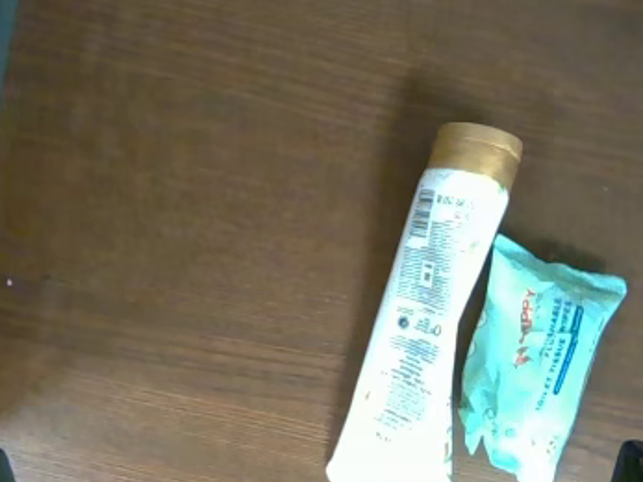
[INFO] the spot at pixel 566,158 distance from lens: 0.363 metres
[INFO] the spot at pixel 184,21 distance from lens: 0.362 metres
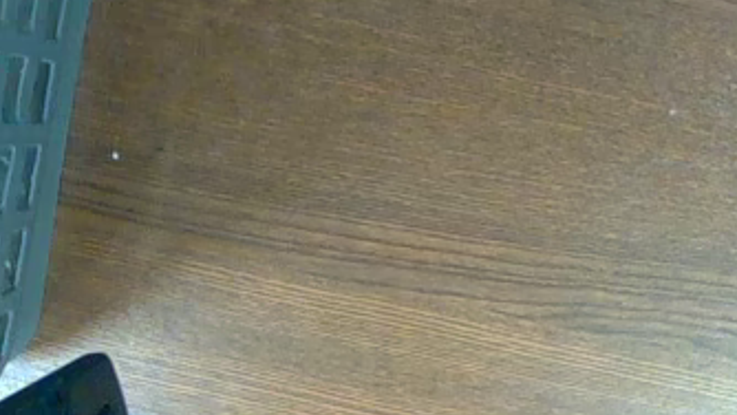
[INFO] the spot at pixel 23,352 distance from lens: 0.391 metres
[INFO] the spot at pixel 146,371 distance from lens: 0.384 metres
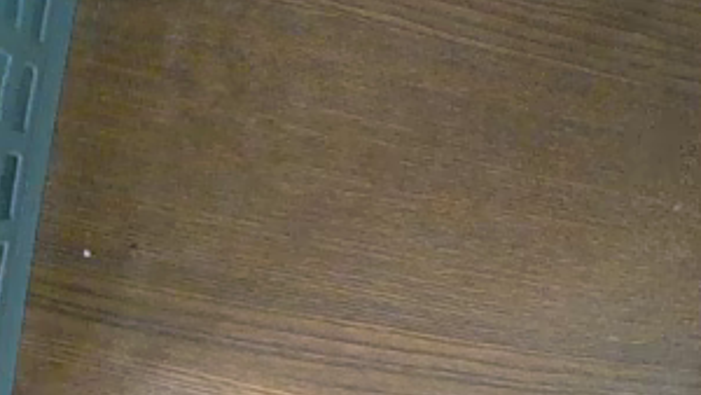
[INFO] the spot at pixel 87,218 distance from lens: 0.377 metres
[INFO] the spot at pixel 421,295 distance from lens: 0.353 metres
